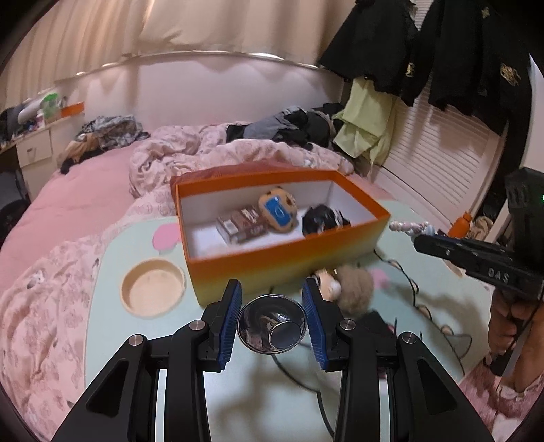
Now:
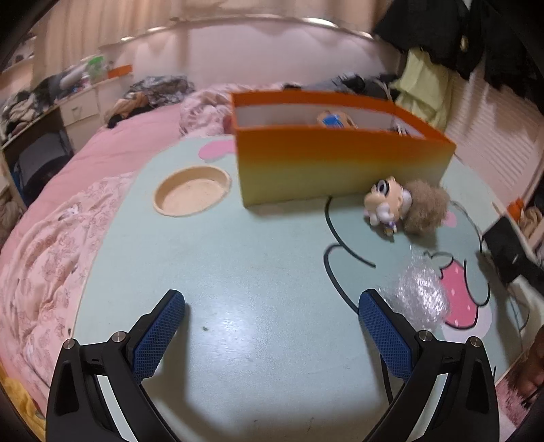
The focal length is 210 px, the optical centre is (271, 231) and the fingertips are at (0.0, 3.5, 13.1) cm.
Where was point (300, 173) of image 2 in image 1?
[244, 281]
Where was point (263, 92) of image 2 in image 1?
[206, 183]
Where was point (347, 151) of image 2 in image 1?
[283, 260]
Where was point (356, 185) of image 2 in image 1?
[294, 275]
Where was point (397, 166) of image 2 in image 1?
[331, 252]
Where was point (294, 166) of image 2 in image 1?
[238, 279]
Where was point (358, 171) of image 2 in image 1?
[294, 266]
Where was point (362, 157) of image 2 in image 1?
[297, 260]
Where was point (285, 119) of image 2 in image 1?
[228, 205]
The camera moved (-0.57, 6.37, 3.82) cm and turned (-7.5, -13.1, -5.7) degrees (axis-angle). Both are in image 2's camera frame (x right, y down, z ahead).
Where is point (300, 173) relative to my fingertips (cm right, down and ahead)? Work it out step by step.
Match in image 1: (244, 281)
Lens distortion: small
With the camera's turn undone = (244, 281) rotated by (7.5, 13.1, 5.7) degrees = (289, 252)
Disparity in y = 252 - 173 = 79 px
Pixels from centre = 252 - 231 = 21 px
Depth = (focal length · move down - pixels from centre · move ahead) / disparity = (210 · 6.37 - 21 · 3.82) / 79 = (1337.7 - 80.22) / 79 = 1257.48 / 79 = 15.9 cm
Right of the camera ≈ 2.3 cm
Down from the camera ≈ -4.5 cm
From the fingertips = (right, down, depth) - fingertips = (2.3, -4.5, 15.9) - (0.0, 3.5, 13.1) = (2.3, -8.0, 2.8) cm
If I closed now, would that point be between the fingertips? no
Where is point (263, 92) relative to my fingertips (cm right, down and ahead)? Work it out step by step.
Match in image 1: (206, 183)
Lens distortion: too large to triangulate
Estimated depth ≈ 20.4 cm
Right of the camera ≈ -1.0 cm
Down from the camera ≈ -16.1 cm
From the fingertips = (right, down, depth) - fingertips = (-1.0, -16.1, 20.4) - (0.0, 3.5, 13.1) = (-1.0, -19.6, 7.3) cm
If I closed now, would that point be between the fingertips? no
